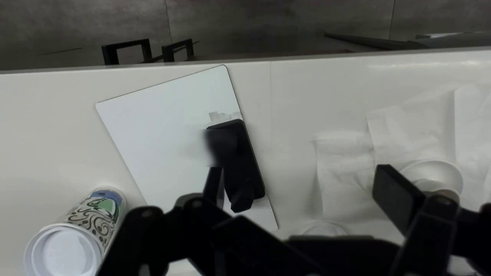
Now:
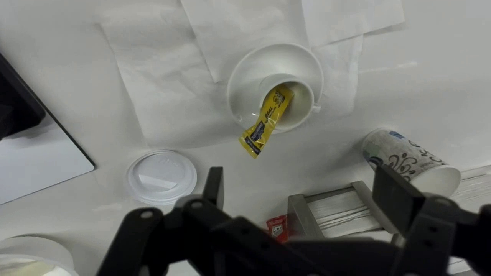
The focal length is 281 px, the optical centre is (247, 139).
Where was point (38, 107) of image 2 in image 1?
[265, 187]
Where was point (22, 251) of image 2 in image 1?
out of view
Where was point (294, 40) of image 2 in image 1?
[443, 157]
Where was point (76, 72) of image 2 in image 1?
[291, 167]
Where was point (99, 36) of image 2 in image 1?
[312, 148]
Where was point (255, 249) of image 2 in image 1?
on the gripper
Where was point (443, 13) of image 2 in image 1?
out of view
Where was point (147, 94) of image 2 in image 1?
[330, 184]
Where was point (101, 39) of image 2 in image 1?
[313, 149]
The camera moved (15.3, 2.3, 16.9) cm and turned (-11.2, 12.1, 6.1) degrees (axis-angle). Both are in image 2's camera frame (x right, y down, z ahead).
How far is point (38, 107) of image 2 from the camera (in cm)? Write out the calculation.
In image 1: (265, 187)
Lens distortion: small
Without the rotation = (265, 187) rotated by (11.2, -12.1, -6.1) degrees = (207, 133)
Shift in x = 207 - 38 = 169 px
Pixels from centre = 207 - 247 = -40 px
Depth = (focal length * move right - pixels from centre * move ahead) / shift = (281 * 15.3 - (-40) * 16.9) / 169 = (4299.3 - (-676)) / 169 = 4975.3 / 169 = 29.4 cm
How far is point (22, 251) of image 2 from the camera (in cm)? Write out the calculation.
In image 1: out of view, so can't triangulate
Depth ~ 37.7 cm
